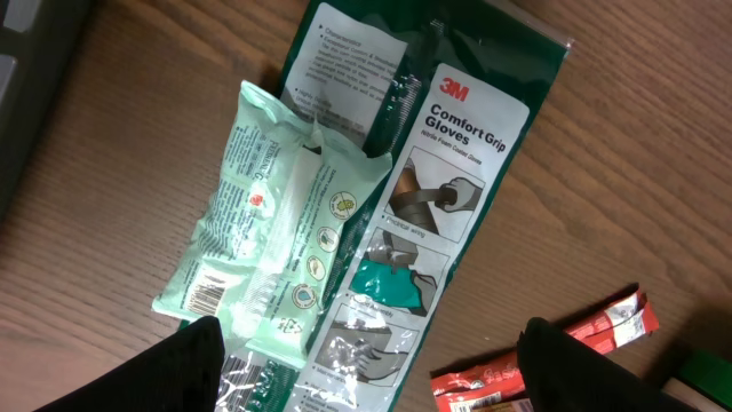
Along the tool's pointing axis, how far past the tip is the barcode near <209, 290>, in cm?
Approximately 7.5 cm.

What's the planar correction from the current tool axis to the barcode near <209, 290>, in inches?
Move the gripper 3.1 in to the left and 1.8 in down.

